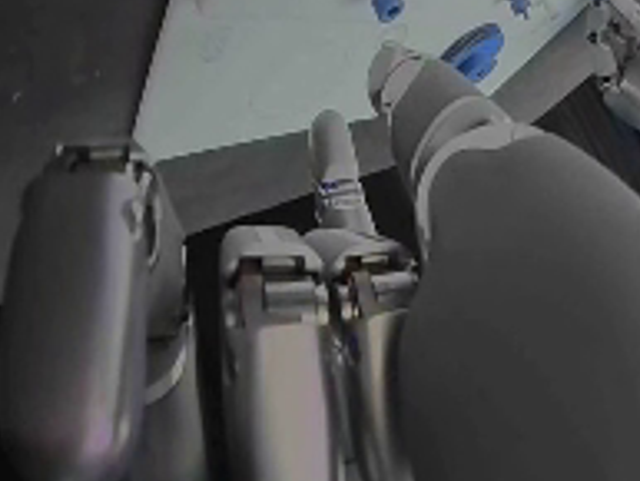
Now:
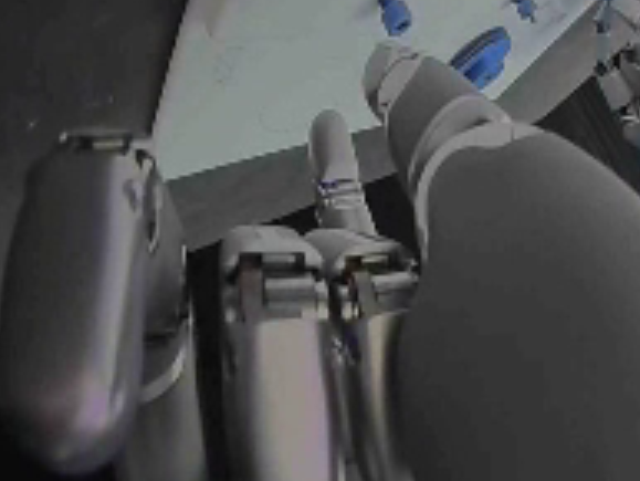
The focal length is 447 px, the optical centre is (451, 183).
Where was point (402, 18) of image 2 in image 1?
[393, 3]
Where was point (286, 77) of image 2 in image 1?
[275, 62]
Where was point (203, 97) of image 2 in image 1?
[191, 77]
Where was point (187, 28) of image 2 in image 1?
[176, 3]
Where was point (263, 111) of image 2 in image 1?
[251, 95]
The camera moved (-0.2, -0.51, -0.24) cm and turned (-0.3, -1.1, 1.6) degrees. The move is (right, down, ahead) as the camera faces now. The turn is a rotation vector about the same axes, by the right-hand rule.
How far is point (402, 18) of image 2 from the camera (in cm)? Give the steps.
Match in image 1: (393, 3)
Lens distortion: too large to triangulate
Depth by eye ≈ 18.7 cm
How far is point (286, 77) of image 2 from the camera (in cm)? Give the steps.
Match in image 1: (275, 62)
Lens distortion: too large to triangulate
Depth by eye ≈ 22.0 cm
